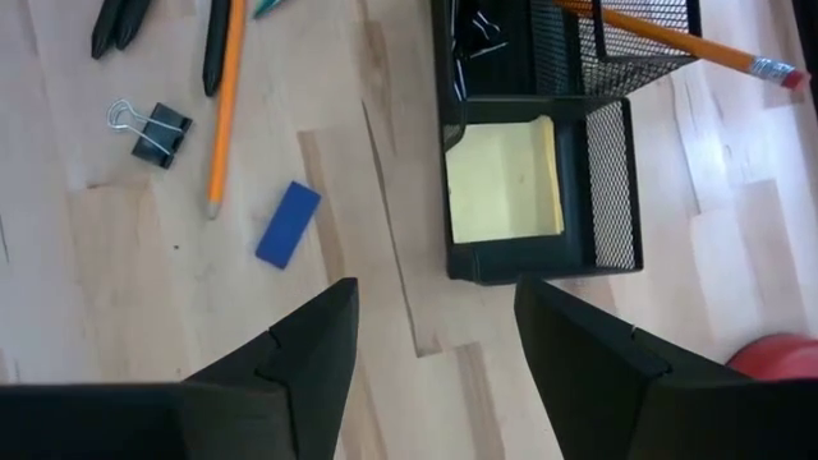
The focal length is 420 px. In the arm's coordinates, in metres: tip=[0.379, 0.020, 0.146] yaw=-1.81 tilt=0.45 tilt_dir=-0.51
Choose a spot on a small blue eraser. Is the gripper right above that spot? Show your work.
Small blue eraser: pixel (286, 222)
Going straight down, the gripper lands at: (391, 277)
Gap right in the image ≈ -0.063 m
Gap up in the image ≈ 0.032 m
Image right, in the arm's axes = (cos(yaw), sin(yaw)) = (cos(-1.81), sin(-1.81)) = (-0.237, -0.972)
Image up, in the arm's axes = (-sin(yaw), cos(yaw)) = (0.972, -0.237)
Move = gap right × image right + gap up × image up = -0.063 × (-0.237, -0.972) + 0.032 × (0.972, -0.237) = (0.046, 0.054) m
Goal = tip + move = (0.379, 0.020) + (0.046, 0.054) = (0.425, 0.074) m
Distance to move = √(0.046² + 0.054²) = 0.071 m
Lined up (within 0.02 m)? 0.071 ≥ 0.02, so no
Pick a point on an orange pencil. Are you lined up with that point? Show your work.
Orange pencil: pixel (676, 41)
Going straight down, the gripper lands at: (391, 277)
Gap right in the image ≈ 0.125 m
Gap up in the image ≈ 0.115 m
Image right, in the arm's axes = (cos(yaw), sin(yaw)) = (cos(-1.81), sin(-1.81)) = (-0.237, -0.972)
Image up, in the arm's axes = (-sin(yaw), cos(yaw)) = (0.972, -0.237)
Move = gap right × image right + gap up × image up = 0.125 × (-0.237, -0.972) + 0.115 × (0.972, -0.237) = (0.082, -0.149) m
Goal = tip + move = (0.379, 0.020) + (0.082, -0.149) = (0.461, -0.129) m
Distance to move = √(0.082² + (-0.149)²) = 0.170 m
Lined up (within 0.02 m)? 0.170 ≥ 0.02, so no
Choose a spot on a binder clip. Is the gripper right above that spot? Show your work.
Binder clip: pixel (151, 130)
Going straight down, the gripper lands at: (391, 277)
Gap right in the image ≈ -0.138 m
Gap up in the image ≈ 0.082 m
Image right, in the arm's axes = (cos(yaw), sin(yaw)) = (cos(-1.81), sin(-1.81)) = (-0.237, -0.972)
Image up, in the arm's axes = (-sin(yaw), cos(yaw)) = (0.972, -0.237)
Move = gap right × image right + gap up × image up = -0.138 × (-0.237, -0.972) + 0.082 × (0.972, -0.237) = (0.112, 0.115) m
Goal = tip + move = (0.379, 0.020) + (0.112, 0.115) = (0.491, 0.135) m
Distance to move = √(0.112² + 0.115²) = 0.161 m
Lined up (within 0.02 m)? 0.161 ≥ 0.02, so no
